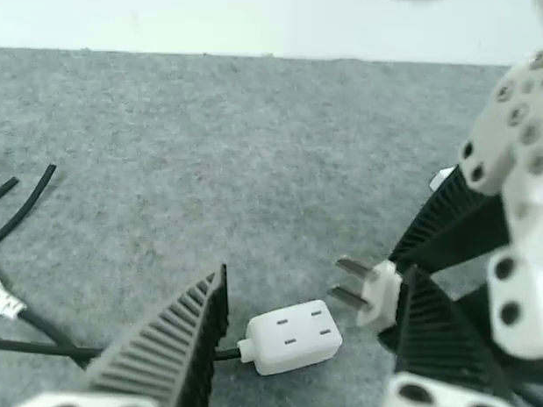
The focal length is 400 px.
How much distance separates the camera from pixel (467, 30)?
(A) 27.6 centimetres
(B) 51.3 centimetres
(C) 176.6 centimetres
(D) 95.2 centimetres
(B)
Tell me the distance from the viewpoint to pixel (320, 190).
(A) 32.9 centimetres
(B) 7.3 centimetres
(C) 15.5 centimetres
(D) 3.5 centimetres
(A)
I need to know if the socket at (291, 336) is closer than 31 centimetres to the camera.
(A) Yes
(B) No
(A)
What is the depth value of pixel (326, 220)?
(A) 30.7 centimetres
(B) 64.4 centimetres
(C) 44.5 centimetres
(A)
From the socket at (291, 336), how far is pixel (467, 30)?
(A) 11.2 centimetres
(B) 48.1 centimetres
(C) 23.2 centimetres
(B)
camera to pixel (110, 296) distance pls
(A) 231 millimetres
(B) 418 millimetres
(A)
